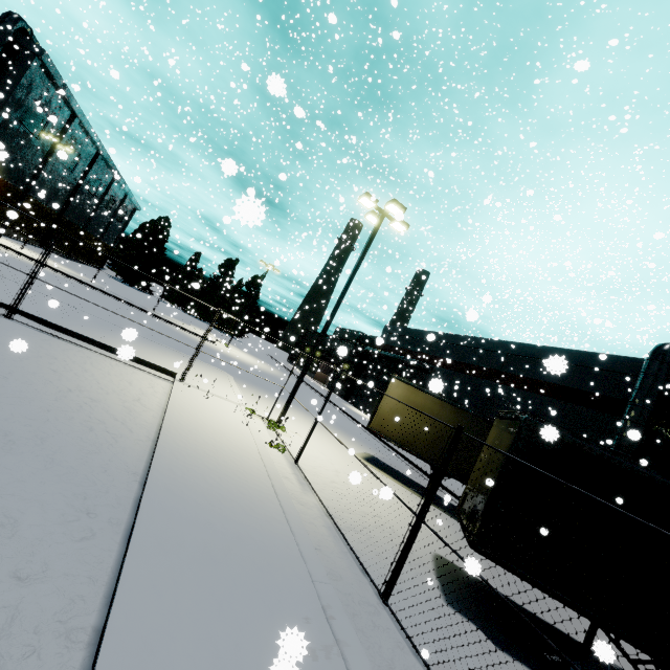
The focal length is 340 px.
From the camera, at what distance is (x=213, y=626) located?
3365 mm

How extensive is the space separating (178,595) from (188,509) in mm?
1612

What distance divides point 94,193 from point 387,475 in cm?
6167

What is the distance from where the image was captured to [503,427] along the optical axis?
7918 mm

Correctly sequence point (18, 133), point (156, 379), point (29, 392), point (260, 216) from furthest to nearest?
point (18, 133)
point (156, 379)
point (29, 392)
point (260, 216)

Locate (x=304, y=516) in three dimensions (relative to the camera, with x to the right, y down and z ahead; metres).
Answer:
(-0.64, 3.77, 6.96)

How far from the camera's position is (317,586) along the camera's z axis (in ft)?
15.4

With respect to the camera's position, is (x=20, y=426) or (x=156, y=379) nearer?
(x=20, y=426)

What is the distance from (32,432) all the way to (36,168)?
1790 inches

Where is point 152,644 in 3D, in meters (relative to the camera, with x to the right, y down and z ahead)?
(-1.59, 2.69, 2.91)

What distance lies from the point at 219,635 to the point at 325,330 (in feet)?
35.9

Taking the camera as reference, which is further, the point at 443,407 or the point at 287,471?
the point at 443,407

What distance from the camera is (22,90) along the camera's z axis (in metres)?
28.3

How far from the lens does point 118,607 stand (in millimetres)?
3088

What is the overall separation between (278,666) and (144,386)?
31.5 ft

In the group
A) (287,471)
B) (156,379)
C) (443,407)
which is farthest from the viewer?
(443,407)

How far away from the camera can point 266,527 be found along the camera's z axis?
558 centimetres

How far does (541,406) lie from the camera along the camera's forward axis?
22062 millimetres

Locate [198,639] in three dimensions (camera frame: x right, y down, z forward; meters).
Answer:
(-1.29, 2.87, 3.16)

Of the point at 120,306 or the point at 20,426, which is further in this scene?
the point at 120,306

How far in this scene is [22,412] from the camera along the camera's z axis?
5.65 metres

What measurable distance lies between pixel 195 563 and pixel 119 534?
102 centimetres

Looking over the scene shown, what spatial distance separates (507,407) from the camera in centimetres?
2409
